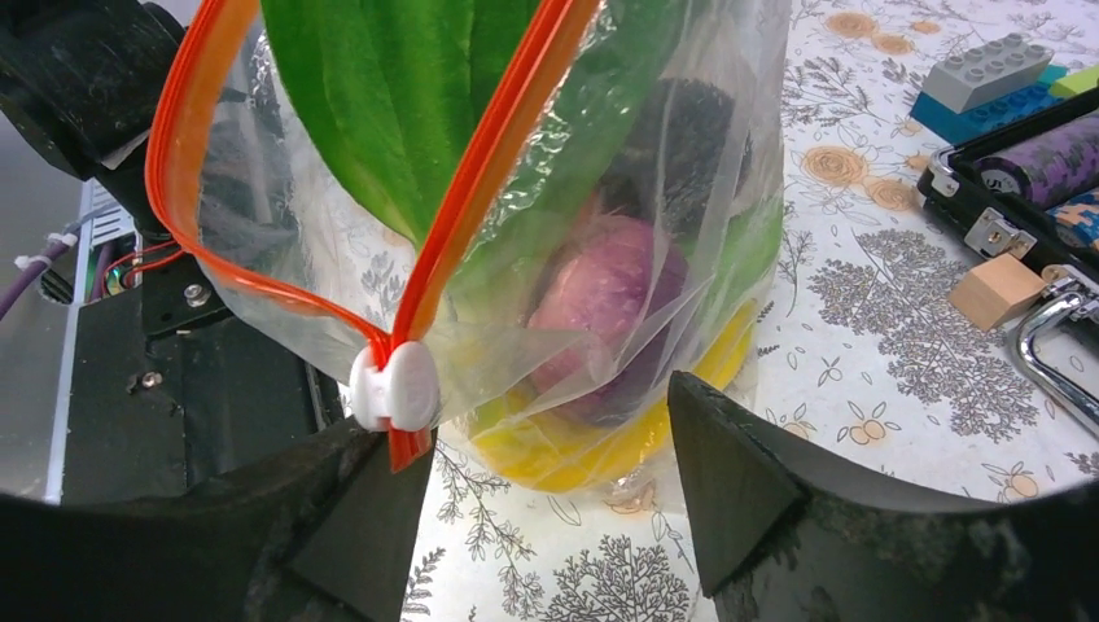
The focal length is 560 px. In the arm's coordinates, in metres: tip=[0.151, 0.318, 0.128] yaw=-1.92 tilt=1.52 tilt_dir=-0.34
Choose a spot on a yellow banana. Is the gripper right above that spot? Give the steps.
Yellow banana: pixel (608, 454)
Going straight down, the gripper lands at: (551, 386)
Offset right in the picture ≈ 0.014 m
Offset up in the picture ≈ 0.007 m, after correcting for the viewing angle (in raw pixels, the point is below the landing spot)
Picture right, in the arm's axes = (cos(yaw), sin(yaw)) = (cos(-1.92), sin(-1.92)) = (-0.342, -0.940)
Picture up, in the arm's axes = (-sin(yaw), cos(yaw)) = (0.940, -0.342)
Move = offset right × picture right + offset up × picture up = 0.014 × (-0.342, -0.940) + 0.007 × (0.940, -0.342) = (0.002, -0.016) m
New position = tip + move = (0.151, 0.318) + (0.002, -0.016) = (0.153, 0.302) m
Distance to move = √(0.002² + (-0.016)²) = 0.016 m
Lined up (within 0.02 m)? 0.016 < 0.02, so yes
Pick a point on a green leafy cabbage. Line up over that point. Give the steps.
Green leafy cabbage: pixel (389, 91)
Going straight down, the gripper lands at: (551, 386)
Offset right in the picture ≈ -0.025 m
Offset up in the picture ≈ 0.029 m
Picture right, in the arm's axes = (cos(yaw), sin(yaw)) = (cos(-1.92), sin(-1.92)) = (-0.342, -0.940)
Picture up, in the arm's axes = (-sin(yaw), cos(yaw)) = (0.940, -0.342)
Move = offset right × picture right + offset up × picture up = -0.025 × (-0.342, -0.940) + 0.029 × (0.940, -0.342) = (0.036, 0.014) m
New position = tip + move = (0.151, 0.318) + (0.036, 0.014) = (0.187, 0.332) m
Distance to move = √(0.036² + 0.014²) = 0.039 m
Lined up already (within 0.02 m)? 0.039 ≥ 0.02, so no
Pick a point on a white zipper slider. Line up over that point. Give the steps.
White zipper slider: pixel (395, 386)
Going straight down, the gripper lands at: (551, 386)
Offset right in the picture ≈ -0.020 m
Offset up in the picture ≈ -0.029 m
Picture right, in the arm's axes = (cos(yaw), sin(yaw)) = (cos(-1.92), sin(-1.92)) = (-0.342, -0.940)
Picture up, in the arm's axes = (-sin(yaw), cos(yaw)) = (0.940, -0.342)
Move = offset right × picture right + offset up × picture up = -0.020 × (-0.342, -0.940) + (-0.029) × (0.940, -0.342) = (-0.020, 0.029) m
New position = tip + move = (0.151, 0.318) + (-0.020, 0.029) = (0.131, 0.347) m
Distance to move = √((-0.020)² + 0.029²) = 0.035 m
Lined up already (within 0.02 m)? 0.035 ≥ 0.02, so no
